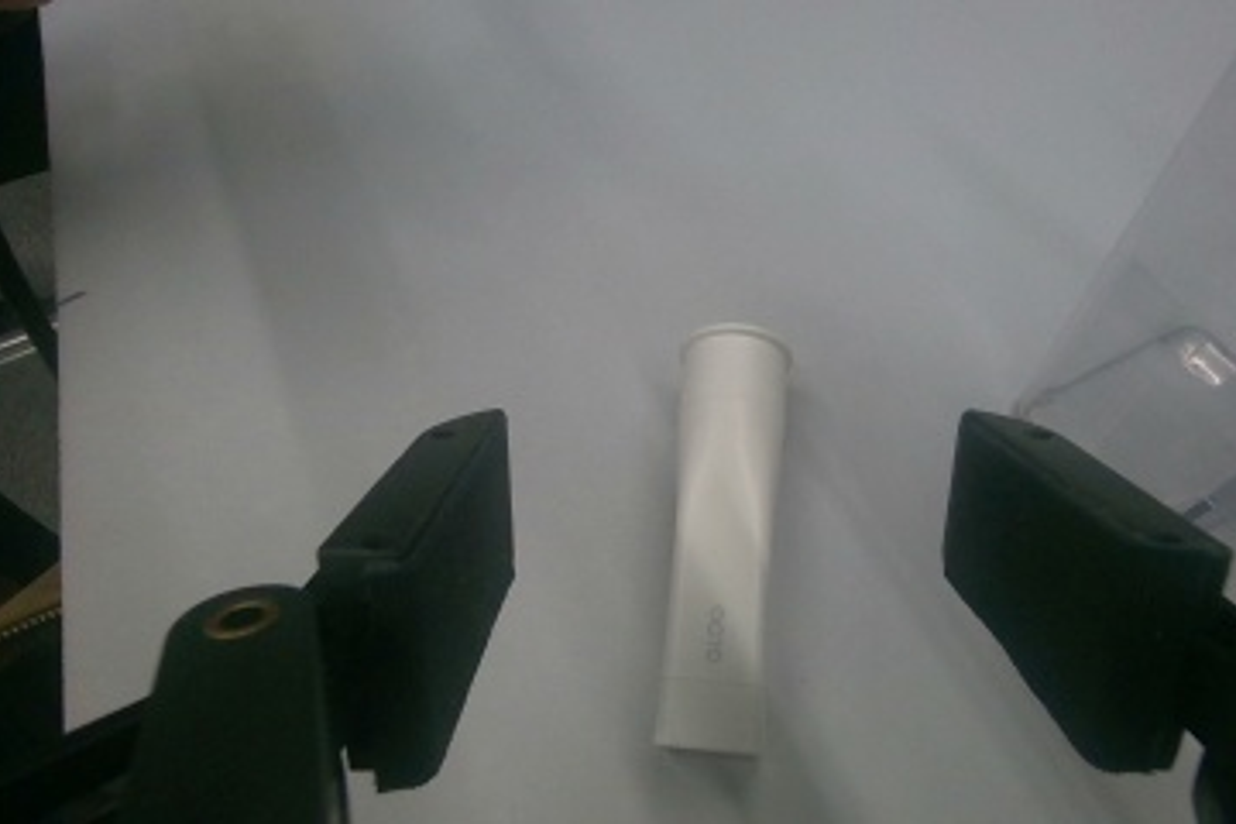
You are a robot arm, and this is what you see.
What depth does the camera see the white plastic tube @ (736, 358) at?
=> Approximately 166 millimetres
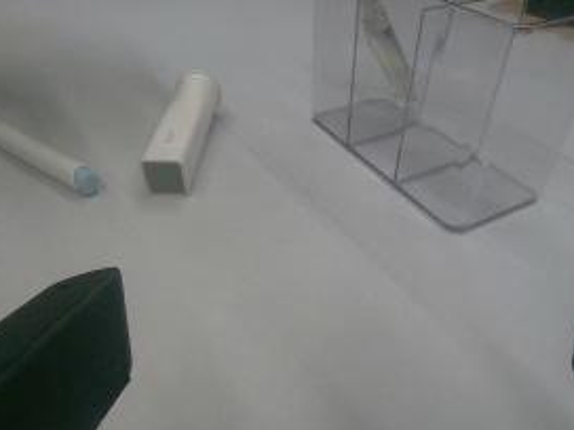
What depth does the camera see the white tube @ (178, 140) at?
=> Approximately 216 millimetres
